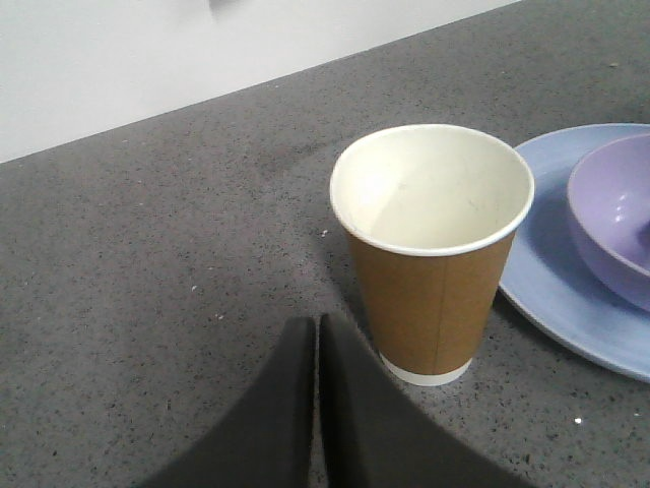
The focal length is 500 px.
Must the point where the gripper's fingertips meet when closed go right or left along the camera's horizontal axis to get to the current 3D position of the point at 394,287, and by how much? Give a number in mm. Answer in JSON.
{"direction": "right", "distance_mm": 34}

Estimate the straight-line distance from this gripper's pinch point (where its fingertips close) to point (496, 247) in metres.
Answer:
0.11

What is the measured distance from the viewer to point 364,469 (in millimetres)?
62

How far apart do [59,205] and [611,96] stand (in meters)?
0.52

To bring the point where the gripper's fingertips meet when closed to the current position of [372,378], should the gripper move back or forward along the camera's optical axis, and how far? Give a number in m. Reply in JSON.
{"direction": "back", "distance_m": 0.033}

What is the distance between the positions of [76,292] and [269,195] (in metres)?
0.17

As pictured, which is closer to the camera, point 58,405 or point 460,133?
point 460,133

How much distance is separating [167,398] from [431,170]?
0.671 ft

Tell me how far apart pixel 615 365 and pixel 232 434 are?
251 mm

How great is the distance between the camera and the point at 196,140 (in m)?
0.50

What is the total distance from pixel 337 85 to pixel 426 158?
305 millimetres

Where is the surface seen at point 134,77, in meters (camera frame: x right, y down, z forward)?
(-0.192, -0.153, 0.532)

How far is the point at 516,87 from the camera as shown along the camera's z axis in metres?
0.50

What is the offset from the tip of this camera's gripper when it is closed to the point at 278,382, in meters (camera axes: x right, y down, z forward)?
(-0.007, -0.003, -0.034)

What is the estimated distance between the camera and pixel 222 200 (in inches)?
17.10

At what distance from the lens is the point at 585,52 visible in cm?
53.1

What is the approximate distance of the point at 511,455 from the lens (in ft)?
0.84

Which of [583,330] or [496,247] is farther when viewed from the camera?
[583,330]

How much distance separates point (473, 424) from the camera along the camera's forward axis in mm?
268

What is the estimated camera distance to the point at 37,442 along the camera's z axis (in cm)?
29.9

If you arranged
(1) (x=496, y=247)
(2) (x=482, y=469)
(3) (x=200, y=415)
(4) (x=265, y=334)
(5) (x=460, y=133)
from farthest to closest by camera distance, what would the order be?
1. (4) (x=265, y=334)
2. (3) (x=200, y=415)
3. (5) (x=460, y=133)
4. (1) (x=496, y=247)
5. (2) (x=482, y=469)

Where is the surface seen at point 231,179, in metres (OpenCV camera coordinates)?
(-0.077, -0.039, 0.453)

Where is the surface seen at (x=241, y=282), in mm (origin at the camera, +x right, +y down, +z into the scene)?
(-55, 43, 366)

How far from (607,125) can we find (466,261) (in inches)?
10.69

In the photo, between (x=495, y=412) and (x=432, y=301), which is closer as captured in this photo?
(x=432, y=301)

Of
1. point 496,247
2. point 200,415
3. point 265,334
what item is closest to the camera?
point 496,247

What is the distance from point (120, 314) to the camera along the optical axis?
0.36 m
